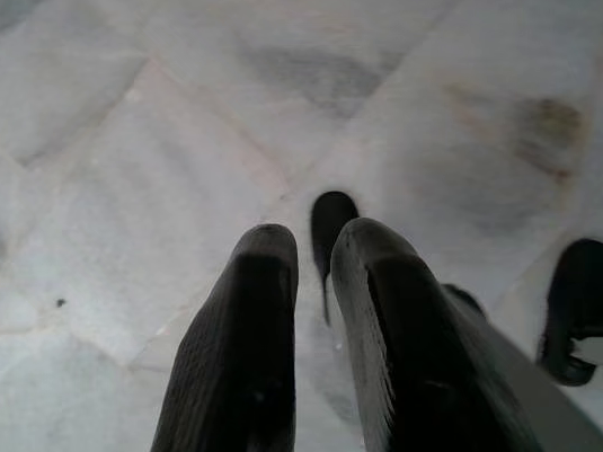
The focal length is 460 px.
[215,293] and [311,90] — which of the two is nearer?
[215,293]

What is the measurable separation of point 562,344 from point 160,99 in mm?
660

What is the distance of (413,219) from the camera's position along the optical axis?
25.76 inches

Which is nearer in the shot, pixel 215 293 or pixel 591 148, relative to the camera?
pixel 215 293

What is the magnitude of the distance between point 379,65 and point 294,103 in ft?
0.419

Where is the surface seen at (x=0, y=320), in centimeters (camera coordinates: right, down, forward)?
(-46.5, 14.6, 70.0)

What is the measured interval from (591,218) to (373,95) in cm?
34.0

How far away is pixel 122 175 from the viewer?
66.9 cm

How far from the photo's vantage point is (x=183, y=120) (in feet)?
2.162

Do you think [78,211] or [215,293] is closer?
[215,293]

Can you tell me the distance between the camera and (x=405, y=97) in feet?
2.105

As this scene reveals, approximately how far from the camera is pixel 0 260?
2.265ft

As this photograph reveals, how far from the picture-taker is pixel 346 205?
0.648 m

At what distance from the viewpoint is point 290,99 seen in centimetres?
64.9

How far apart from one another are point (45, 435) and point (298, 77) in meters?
0.667

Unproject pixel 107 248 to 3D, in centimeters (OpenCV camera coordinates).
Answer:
(-28.9, 3.4, 67.9)

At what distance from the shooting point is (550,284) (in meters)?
0.657

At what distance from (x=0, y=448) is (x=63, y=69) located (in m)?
0.596

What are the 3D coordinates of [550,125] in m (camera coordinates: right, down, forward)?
(0.340, -0.137, 0.638)

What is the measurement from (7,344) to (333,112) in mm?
609

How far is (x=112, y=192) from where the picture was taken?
0.672 m
